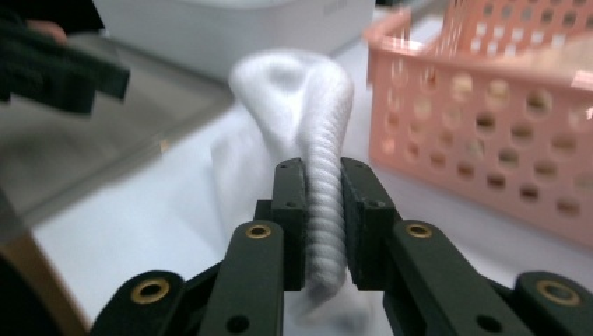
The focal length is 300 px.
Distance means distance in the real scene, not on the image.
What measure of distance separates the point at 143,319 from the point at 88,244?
0.497 feet

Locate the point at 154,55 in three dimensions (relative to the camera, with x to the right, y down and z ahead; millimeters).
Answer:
(-165, -134, 355)

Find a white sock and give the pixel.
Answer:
(308, 105)

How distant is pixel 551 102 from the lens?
0.396 ft

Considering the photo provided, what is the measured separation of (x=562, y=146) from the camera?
0.128 metres

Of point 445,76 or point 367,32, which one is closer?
point 445,76

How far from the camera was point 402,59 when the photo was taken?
0.148 m

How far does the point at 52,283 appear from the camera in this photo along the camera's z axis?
0.511 ft

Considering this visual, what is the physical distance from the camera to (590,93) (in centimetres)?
11.1

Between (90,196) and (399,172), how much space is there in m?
0.200

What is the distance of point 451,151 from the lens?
0.163 m

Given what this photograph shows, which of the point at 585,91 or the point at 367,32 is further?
the point at 367,32

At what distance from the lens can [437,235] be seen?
6.7 cm

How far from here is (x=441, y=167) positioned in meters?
0.172

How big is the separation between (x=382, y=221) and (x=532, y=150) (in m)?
0.109

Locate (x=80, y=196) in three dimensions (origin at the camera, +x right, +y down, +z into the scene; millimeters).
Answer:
(-139, 18, 195)

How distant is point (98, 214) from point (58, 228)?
2.2cm

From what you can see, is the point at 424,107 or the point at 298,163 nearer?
the point at 298,163
